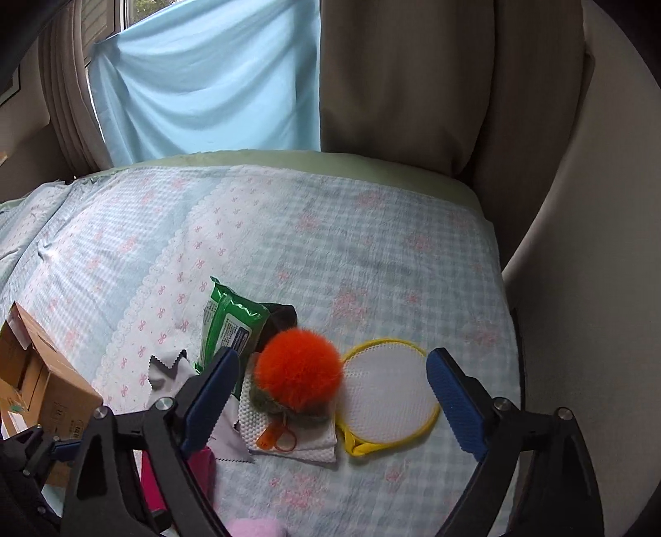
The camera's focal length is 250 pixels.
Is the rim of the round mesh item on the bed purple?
No, it's yellow.
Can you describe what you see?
My gripper is over a bed with a pale checked floral cover, where a small pile of items sits near a cardboard box, with curtains and a window behind.
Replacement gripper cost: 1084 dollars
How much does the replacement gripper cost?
1084 dollars
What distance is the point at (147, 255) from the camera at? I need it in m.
0.365 metres.
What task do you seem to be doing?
Probably picking up or sorting small items on a bed.
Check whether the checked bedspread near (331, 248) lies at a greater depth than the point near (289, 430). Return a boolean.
True
